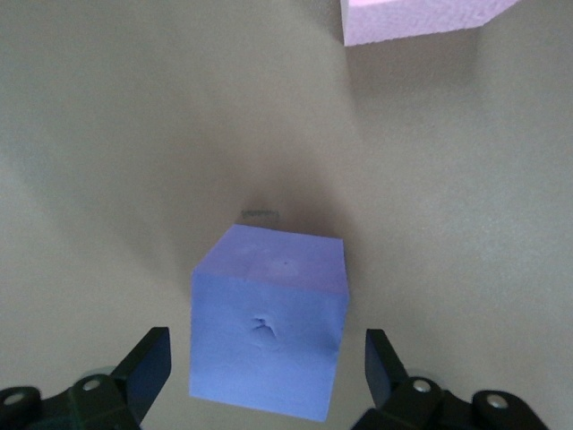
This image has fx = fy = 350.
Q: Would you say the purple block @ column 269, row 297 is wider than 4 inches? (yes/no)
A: No
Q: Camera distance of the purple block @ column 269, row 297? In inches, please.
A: Around 4.9 inches.
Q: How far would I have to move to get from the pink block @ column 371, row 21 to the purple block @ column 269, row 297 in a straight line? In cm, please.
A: Roughly 10.4 centimetres in a straight line.
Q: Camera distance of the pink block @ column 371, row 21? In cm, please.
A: 12.1 centimetres from the camera.
